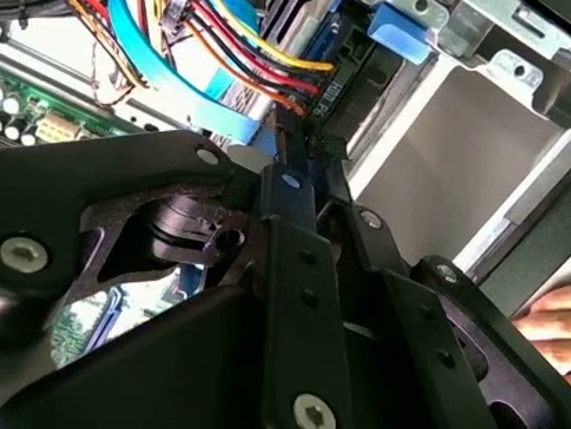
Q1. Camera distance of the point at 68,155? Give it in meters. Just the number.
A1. 0.087

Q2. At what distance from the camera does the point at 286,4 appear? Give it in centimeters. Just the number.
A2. 20.2

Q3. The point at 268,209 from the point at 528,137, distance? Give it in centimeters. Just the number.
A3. 11.9

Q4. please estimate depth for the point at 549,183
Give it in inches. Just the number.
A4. 6.5

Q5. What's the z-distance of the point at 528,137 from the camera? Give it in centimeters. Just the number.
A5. 18.5

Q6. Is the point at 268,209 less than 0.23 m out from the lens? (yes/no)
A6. Yes

